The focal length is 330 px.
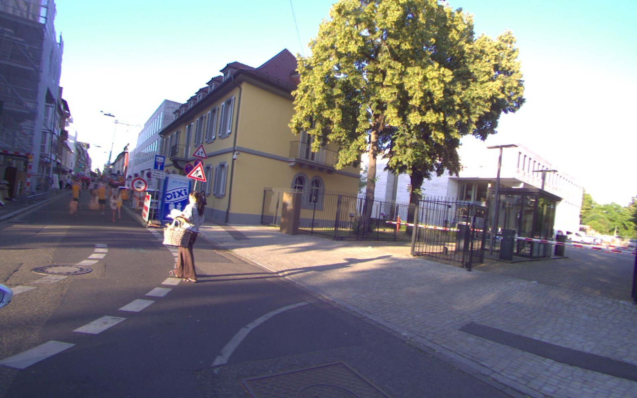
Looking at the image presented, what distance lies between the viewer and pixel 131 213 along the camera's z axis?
64.2 ft

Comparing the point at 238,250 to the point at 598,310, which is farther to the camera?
the point at 238,250

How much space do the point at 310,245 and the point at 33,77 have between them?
15.6 m

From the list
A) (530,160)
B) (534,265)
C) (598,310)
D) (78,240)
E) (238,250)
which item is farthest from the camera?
(530,160)

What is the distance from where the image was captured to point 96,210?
1878cm

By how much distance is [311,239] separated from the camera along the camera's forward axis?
47.0ft

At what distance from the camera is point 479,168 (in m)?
49.6

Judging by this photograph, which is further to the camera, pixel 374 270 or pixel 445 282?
pixel 374 270

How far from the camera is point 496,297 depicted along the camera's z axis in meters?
6.91

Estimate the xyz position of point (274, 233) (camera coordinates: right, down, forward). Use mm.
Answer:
(-2166, 1181, 15559)

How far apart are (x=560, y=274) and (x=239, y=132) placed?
15.6m

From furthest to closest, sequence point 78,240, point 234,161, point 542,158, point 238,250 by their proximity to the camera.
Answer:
1. point 542,158
2. point 234,161
3. point 238,250
4. point 78,240

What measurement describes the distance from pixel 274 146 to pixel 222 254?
1123cm

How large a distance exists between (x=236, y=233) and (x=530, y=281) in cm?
1074

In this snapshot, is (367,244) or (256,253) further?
(367,244)

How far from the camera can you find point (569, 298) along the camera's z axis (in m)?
7.47

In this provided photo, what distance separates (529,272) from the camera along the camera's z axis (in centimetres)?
1083

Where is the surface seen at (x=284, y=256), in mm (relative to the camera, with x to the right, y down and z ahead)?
(-1075, 1416, 9854)

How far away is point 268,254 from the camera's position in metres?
9.92

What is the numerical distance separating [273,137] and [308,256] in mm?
11005

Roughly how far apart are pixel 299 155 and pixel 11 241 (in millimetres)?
15089

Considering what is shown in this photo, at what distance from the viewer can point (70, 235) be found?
918 centimetres

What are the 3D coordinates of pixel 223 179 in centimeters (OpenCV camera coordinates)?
(-603, -172, 2049)
